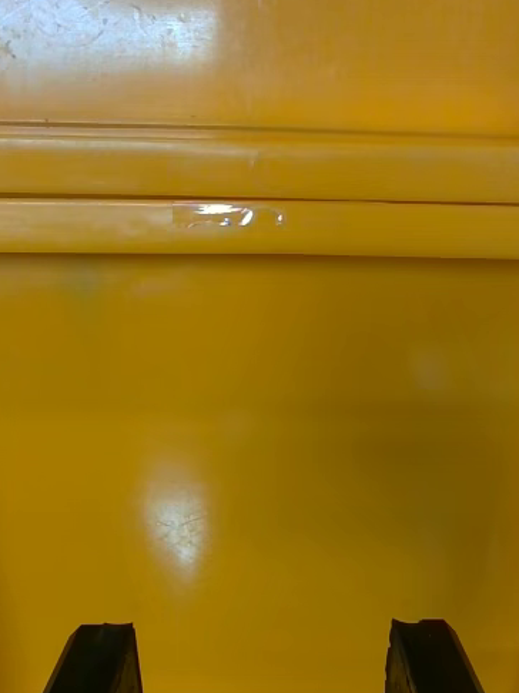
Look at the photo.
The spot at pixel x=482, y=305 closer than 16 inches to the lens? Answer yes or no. yes
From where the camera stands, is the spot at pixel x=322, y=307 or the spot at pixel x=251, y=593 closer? the spot at pixel x=322, y=307
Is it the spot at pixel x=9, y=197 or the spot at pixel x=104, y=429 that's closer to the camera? the spot at pixel x=9, y=197
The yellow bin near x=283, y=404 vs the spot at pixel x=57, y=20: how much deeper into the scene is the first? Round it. 2 inches
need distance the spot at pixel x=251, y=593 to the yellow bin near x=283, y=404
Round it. 4 inches
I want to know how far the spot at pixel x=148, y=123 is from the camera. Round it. 8 inches
